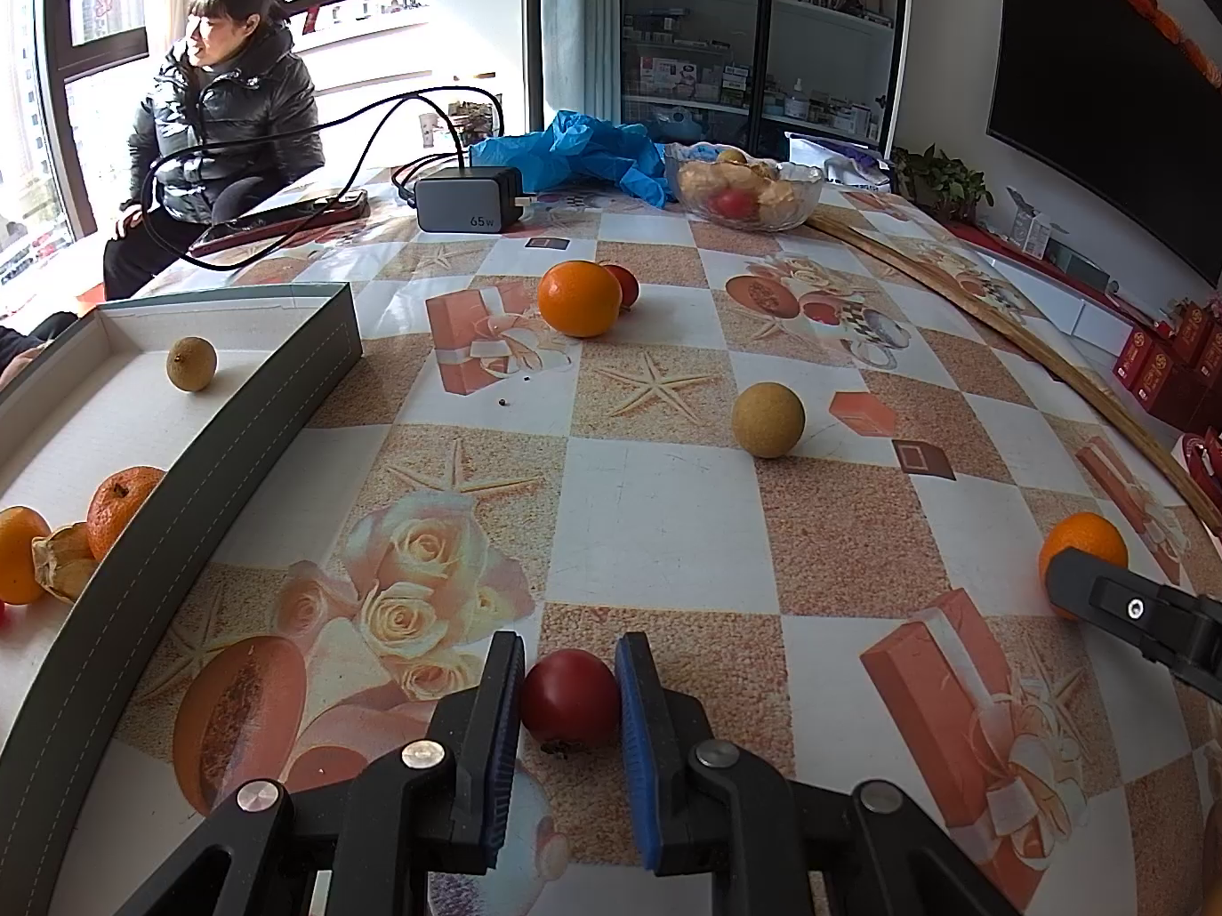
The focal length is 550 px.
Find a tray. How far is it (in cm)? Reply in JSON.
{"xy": [117, 398], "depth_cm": 21.0}
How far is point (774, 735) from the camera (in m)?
0.115
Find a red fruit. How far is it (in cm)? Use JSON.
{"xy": [567, 692], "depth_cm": 10.3}
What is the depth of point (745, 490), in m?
0.167
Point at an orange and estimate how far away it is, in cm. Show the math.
Position in the image: (577, 299)
Edges: (537, 299), (622, 299)
Apparent span = 622 − 537 = 85 px
Actual span ≈ 3.5 cm
Distance = focal length × actual span ÷ apparent span = 550 × 3.5 ÷ 85 = 22.6 cm
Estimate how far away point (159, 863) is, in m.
0.084
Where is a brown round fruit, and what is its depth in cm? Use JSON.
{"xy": [191, 363], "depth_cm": 19.3}
